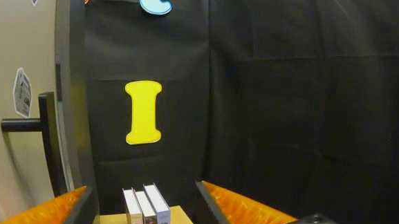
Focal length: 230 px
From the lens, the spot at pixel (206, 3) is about 1044 mm away.
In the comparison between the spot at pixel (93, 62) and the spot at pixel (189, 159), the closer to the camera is the spot at pixel (93, 62).
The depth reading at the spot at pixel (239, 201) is 121 mm.
